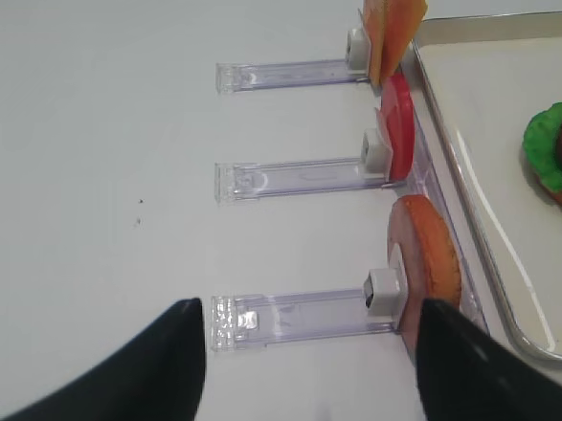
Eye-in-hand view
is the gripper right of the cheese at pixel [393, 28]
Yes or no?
No
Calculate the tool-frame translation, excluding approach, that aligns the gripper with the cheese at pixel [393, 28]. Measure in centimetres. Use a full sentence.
The alignment correction needed for the cheese at pixel [393, 28] in the gripper's own frame is 7.9 cm to the right and 6.6 cm up.
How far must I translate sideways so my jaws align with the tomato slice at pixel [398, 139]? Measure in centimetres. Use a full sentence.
To line the gripper up with the tomato slice at pixel [398, 139], it needs to move 7.1 cm to the right.
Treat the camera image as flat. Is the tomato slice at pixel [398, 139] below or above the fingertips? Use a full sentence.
The tomato slice at pixel [398, 139] appears above the fingertips in the camera image.
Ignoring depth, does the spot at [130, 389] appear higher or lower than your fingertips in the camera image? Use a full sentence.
In the camera image, the spot at [130, 389] appears lower than the fingertips.
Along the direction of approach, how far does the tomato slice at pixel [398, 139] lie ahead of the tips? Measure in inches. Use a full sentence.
The approach-axis offset between the TCP and the tomato slice at pixel [398, 139] is 9.8 in.
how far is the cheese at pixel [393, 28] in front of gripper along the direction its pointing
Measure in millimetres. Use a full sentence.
The forward distance from the fingertips along the gripper's pointing direction to the cheese at pixel [393, 28] is 347 mm.
